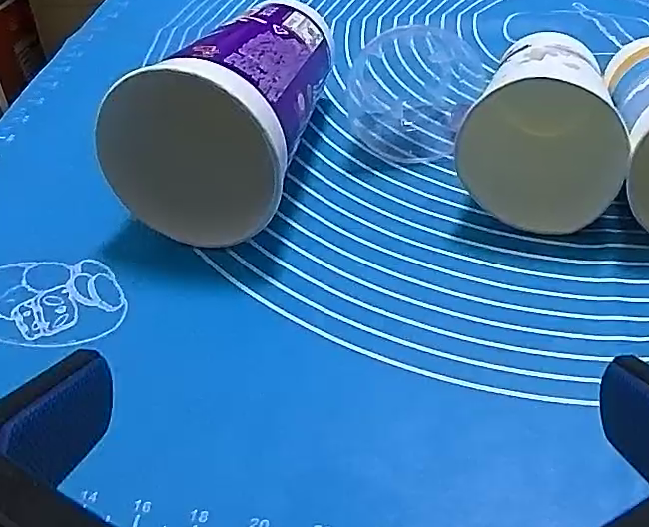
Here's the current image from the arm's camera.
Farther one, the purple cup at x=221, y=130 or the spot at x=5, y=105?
The spot at x=5, y=105.

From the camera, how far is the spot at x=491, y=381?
10 inches.

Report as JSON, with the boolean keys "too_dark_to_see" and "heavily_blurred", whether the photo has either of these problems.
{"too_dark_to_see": false, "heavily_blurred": false}

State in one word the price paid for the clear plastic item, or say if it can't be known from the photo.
Unknown

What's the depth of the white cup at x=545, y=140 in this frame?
11 inches.

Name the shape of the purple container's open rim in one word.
Round

